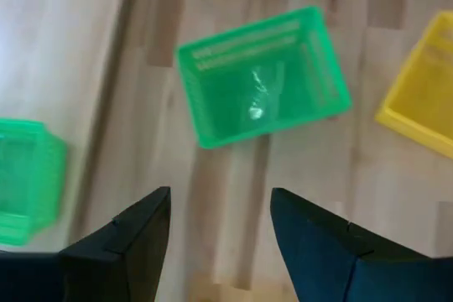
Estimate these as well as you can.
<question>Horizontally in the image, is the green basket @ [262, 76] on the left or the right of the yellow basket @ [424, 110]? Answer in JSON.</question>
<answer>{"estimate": "left"}</answer>
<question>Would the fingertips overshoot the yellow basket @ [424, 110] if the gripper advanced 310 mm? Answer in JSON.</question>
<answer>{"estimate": true}</answer>
